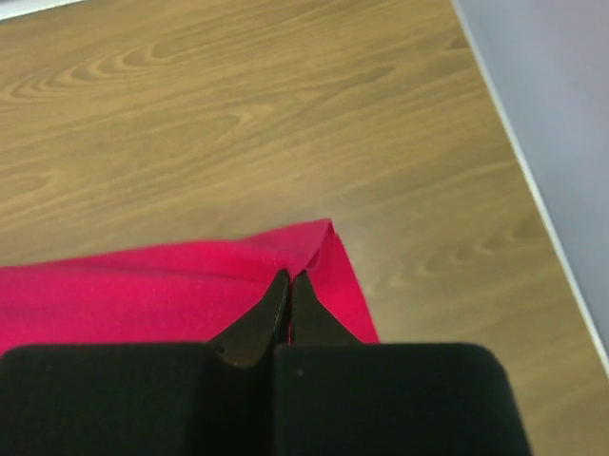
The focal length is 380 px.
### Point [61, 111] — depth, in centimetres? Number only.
29.0

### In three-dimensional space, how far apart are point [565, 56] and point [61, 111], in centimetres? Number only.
39.4

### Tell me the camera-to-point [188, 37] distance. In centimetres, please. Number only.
30.6

